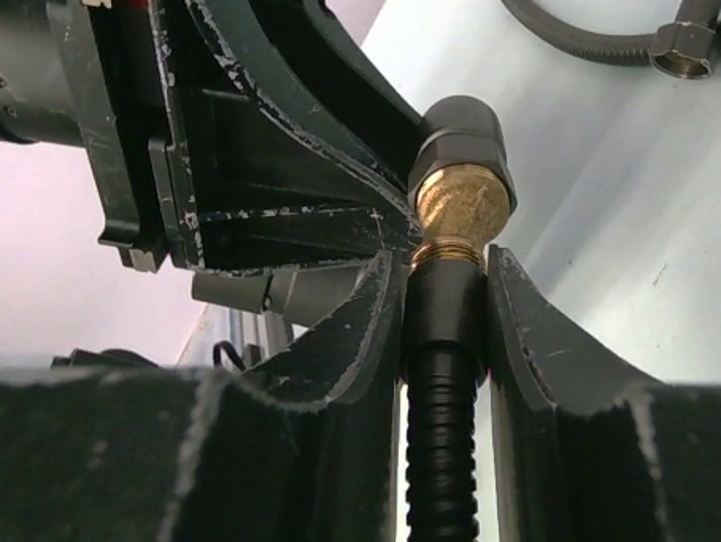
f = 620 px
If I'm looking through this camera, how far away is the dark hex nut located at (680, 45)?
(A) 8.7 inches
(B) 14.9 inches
A
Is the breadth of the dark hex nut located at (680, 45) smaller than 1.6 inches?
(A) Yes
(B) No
A
